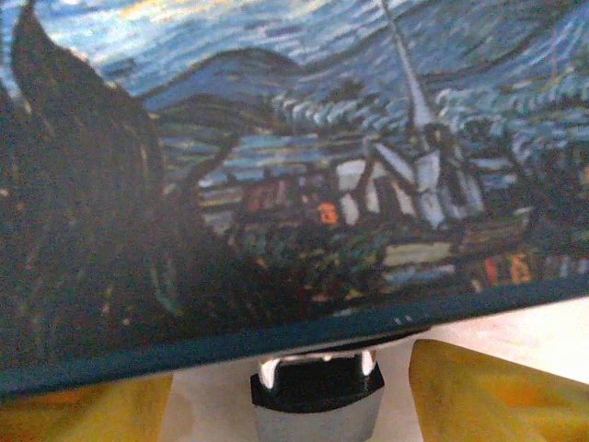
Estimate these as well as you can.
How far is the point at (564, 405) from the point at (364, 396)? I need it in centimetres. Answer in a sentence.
It comes to 3.5 centimeters.
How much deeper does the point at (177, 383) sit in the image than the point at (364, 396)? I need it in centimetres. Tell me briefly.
About 3.0 centimeters further away.
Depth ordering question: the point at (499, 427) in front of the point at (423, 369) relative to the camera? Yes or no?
yes
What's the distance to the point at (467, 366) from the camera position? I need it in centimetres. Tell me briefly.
Estimated at 7.4 centimeters.
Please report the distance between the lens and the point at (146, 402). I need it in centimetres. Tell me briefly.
Around 8.0 centimeters.
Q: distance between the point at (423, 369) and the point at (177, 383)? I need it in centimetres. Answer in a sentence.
I'd say 7.1 centimeters.
